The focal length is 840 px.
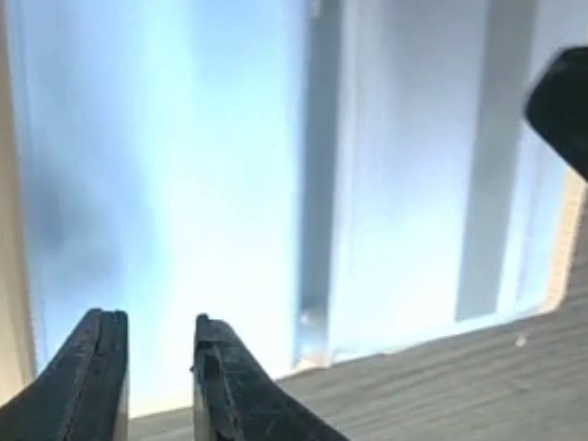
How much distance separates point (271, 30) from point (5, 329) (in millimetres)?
82

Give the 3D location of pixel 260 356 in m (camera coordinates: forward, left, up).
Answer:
(0.198, 0.008, -0.032)

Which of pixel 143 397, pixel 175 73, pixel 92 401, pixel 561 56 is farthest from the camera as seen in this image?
pixel 143 397

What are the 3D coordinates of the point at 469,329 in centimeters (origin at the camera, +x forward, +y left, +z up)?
(22.4, -4.5, -2.8)

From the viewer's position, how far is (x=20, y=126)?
154 mm

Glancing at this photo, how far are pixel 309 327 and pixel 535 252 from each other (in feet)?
0.203

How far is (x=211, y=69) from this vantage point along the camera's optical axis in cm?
16.8

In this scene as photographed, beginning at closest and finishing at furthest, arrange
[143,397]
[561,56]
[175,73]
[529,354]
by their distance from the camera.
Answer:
[561,56]
[175,73]
[143,397]
[529,354]

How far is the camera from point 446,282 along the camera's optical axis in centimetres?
21.3

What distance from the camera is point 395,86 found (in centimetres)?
19.0

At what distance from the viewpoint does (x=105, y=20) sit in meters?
0.154

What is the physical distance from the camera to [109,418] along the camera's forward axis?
0.306 ft

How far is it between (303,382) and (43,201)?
86 mm

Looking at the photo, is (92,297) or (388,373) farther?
(388,373)

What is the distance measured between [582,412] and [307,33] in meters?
0.160

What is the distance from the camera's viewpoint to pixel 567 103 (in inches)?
5.27

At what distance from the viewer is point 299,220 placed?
0.189 meters

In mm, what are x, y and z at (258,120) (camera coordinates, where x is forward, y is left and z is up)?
(176, 8, 21)

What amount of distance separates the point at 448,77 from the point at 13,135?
9.8cm

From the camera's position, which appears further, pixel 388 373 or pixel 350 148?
pixel 388 373

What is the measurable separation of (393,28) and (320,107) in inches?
0.91

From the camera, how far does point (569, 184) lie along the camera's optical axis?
0.223 metres

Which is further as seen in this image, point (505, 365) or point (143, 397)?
point (505, 365)
